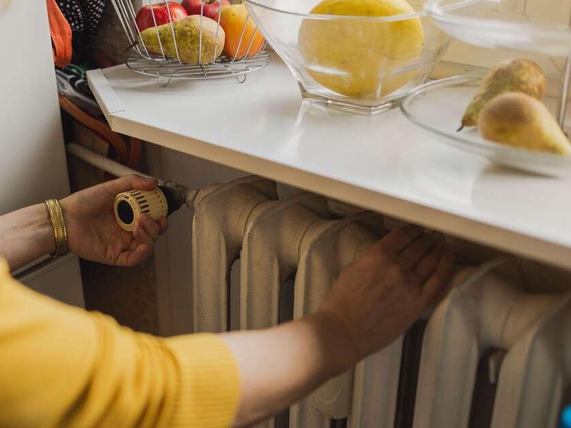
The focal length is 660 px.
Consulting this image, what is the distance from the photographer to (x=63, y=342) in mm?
449

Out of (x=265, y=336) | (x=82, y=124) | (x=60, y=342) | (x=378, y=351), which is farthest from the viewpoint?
(x=82, y=124)

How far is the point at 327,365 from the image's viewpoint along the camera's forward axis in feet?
1.86

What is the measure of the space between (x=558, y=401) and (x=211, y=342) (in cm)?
32

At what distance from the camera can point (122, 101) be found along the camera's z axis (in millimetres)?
854

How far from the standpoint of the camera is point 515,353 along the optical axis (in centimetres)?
59

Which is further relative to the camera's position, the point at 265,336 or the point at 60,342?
the point at 265,336

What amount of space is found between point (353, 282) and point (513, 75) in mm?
249

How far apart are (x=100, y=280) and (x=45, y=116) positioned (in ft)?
1.29

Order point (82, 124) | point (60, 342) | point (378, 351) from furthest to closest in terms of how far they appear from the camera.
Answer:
1. point (82, 124)
2. point (378, 351)
3. point (60, 342)

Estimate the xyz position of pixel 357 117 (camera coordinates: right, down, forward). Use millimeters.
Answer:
(82, -110, 756)

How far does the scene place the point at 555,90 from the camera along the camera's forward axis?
760 millimetres

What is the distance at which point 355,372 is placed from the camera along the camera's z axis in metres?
0.71

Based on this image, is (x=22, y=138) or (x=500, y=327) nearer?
(x=500, y=327)

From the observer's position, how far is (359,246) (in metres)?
0.71

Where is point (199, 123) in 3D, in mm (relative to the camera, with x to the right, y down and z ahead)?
(-99, -104, 756)

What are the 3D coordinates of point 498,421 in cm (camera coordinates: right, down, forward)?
(20, 19, 62)

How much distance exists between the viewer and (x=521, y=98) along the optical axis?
572 millimetres

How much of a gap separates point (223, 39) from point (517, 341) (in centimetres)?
55

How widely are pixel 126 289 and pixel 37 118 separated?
43cm

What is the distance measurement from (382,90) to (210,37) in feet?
0.86

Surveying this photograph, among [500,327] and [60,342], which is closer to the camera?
[60,342]

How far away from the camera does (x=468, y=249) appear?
78 centimetres
